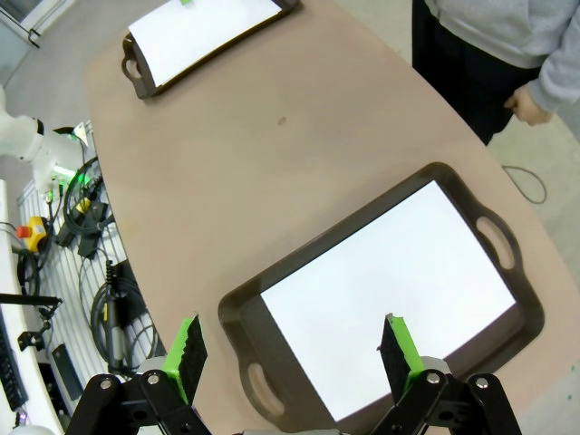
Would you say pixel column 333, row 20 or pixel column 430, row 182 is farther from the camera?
pixel column 333, row 20
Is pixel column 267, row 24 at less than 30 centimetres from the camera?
nope
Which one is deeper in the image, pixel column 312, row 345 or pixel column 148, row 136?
pixel column 148, row 136
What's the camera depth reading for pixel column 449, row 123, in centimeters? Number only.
45.2
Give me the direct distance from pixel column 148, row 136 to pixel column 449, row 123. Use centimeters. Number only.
54.6
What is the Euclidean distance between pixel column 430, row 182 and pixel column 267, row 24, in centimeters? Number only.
44.6
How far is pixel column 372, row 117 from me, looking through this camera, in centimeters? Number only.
48.4
